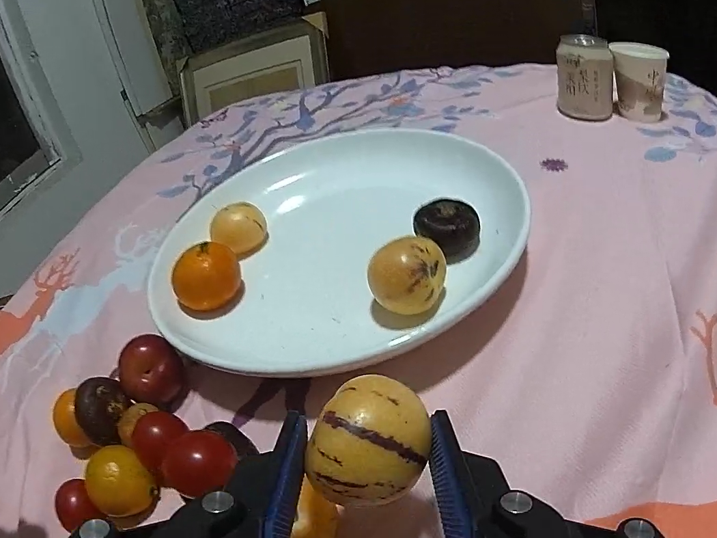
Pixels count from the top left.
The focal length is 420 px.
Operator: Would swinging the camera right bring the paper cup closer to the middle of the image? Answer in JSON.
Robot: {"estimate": "yes"}
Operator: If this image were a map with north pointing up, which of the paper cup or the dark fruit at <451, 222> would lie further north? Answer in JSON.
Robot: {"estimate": "the paper cup"}
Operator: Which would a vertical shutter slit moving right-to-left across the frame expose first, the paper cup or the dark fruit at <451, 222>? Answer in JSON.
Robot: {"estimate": "the paper cup"}
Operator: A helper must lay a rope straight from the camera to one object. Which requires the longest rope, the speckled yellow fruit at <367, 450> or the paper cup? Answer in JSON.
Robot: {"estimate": "the paper cup"}
